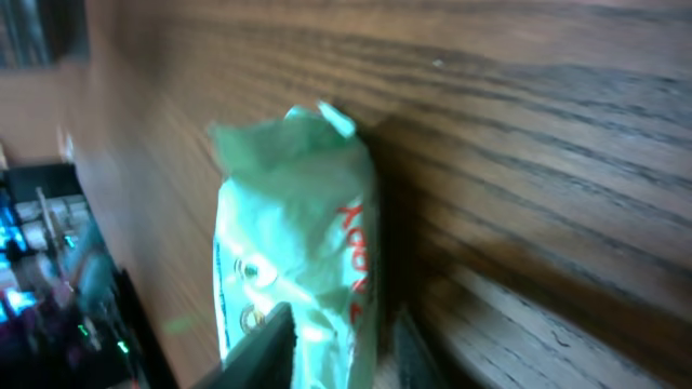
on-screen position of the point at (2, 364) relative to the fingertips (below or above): below
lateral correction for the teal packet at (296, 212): left
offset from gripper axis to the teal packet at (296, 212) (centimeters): 1 to the left, then 2 up
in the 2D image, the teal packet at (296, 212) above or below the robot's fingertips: above
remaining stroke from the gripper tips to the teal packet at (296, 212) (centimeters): 2
